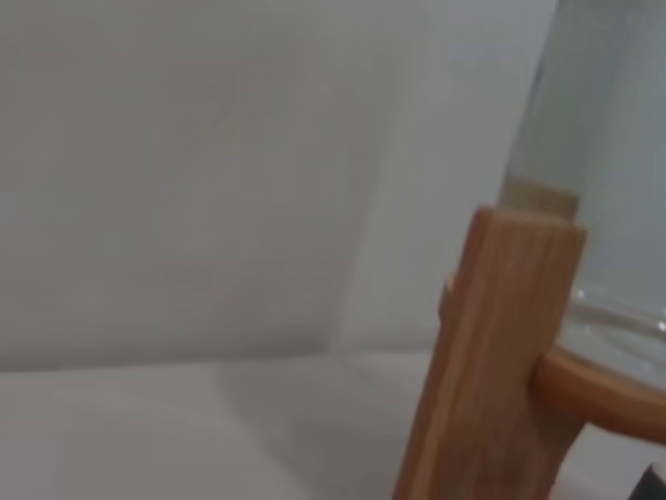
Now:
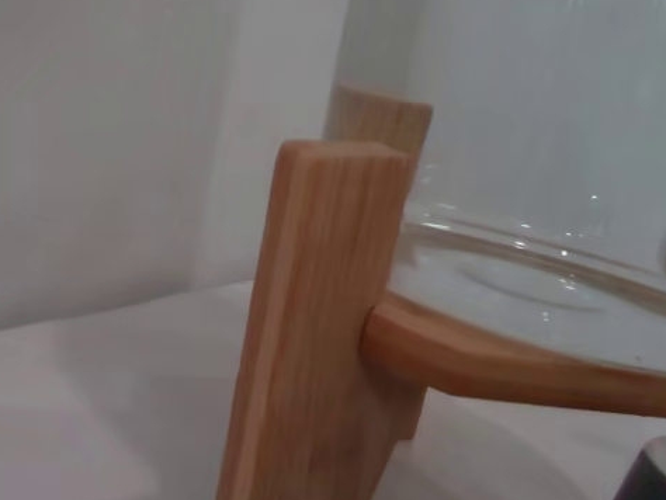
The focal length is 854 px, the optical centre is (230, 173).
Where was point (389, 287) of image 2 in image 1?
[558, 341]
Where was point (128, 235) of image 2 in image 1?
[285, 292]
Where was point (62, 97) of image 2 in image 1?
[247, 163]
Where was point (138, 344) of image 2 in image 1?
[290, 391]
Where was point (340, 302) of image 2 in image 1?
[517, 345]
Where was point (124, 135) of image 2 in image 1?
[292, 202]
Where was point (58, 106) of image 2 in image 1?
[243, 170]
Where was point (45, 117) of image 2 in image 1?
[231, 179]
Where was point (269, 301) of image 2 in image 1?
[458, 335]
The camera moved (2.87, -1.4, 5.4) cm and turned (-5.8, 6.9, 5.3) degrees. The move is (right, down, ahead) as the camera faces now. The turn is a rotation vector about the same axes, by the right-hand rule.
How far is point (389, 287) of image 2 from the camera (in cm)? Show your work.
Match in image 1: (558, 341)
Lens distortion: small
With the camera's turn undone = (558, 341) rotated by (5.8, -6.9, -5.3) degrees = (451, 223)
Disparity in y = 223 - 287 = -64 px
Pixels from centre = 223 - 173 = 50 px
Depth = (focal length × move down - pixels from centre × move ahead) / disparity = (854 × (-1.4) - 50 × 5.4) / (-64) = (-1195.6 - 270) / (-64) = -1465.6 / (-64) = 22.9 cm
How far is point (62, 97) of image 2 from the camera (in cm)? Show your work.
Match in image 1: (247, 163)
Lens distortion: small
With the camera's turn undone = (247, 163) rotated by (5.8, -6.9, -5.3) degrees = (139, 79)
Disparity in x = 139 - 62 = 77 px
Pixels from centre = 139 - 230 = -91 px
Depth = (focal length × move right - pixels from centre × move ahead) / disparity = (854 × 2.87 - (-91) × 5.4) / 77 = (2450.98 - (-491.4)) / 77 = 2942.38 / 77 = 38.2 cm
